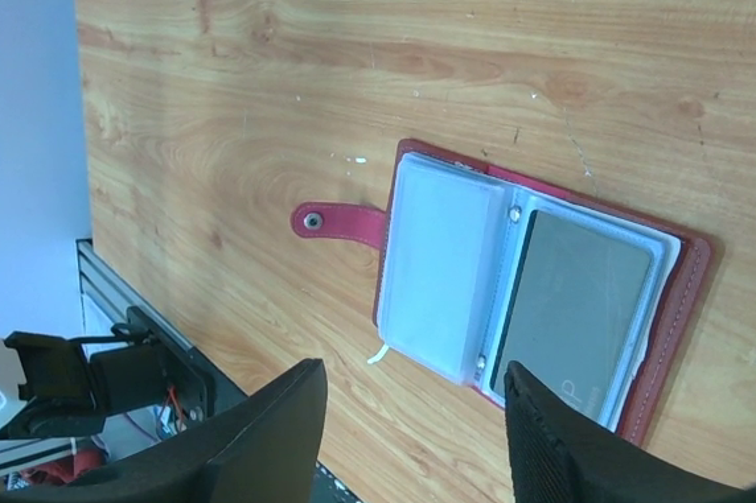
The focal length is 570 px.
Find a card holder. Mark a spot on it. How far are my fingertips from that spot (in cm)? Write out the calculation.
Where the fingertips would meet: pixel (409, 372), depth: about 14.9 cm
Card holder: pixel (537, 277), depth: about 22.9 cm
Forward = object depth - fingertip depth = 22.9 - 14.9 = 8.0 cm
Right of the fingertips: about 4.8 cm
Down from the fingertips: about -2.8 cm
Total distance = sqrt(forward^2 + right^2 + down^2) = sqrt(8.0^2 + 4.8^2 + (-2.8)^2) = 9.7 cm
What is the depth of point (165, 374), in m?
0.548
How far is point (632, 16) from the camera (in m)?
0.195
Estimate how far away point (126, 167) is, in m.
0.583
